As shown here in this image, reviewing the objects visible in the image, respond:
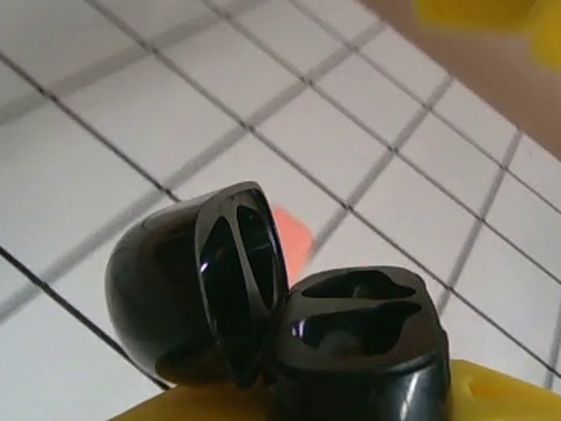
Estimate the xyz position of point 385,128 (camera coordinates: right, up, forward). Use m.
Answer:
(0.098, 0.076, 0.556)

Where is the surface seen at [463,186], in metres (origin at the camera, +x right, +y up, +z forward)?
(0.171, 0.022, 0.551)

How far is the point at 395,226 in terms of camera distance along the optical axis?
18.90 inches

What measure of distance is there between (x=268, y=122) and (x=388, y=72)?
18.9 centimetres

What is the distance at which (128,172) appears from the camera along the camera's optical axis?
0.406 meters

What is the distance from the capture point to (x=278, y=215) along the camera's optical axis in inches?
15.95

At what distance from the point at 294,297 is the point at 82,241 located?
0.299 m

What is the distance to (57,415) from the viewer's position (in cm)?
30.5

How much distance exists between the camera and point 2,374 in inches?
12.09

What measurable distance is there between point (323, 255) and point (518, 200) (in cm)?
25.3

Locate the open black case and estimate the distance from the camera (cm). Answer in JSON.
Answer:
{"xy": [332, 332], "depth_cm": 7.9}

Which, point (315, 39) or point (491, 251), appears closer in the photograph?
point (491, 251)

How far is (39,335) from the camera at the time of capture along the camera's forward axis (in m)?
0.324

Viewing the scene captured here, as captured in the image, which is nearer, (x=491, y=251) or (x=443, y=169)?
(x=491, y=251)

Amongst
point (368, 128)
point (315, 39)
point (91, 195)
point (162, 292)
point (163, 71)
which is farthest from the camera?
point (315, 39)

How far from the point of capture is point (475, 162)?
0.584 meters

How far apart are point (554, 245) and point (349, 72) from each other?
25.8 cm

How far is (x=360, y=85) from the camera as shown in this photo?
58.2cm
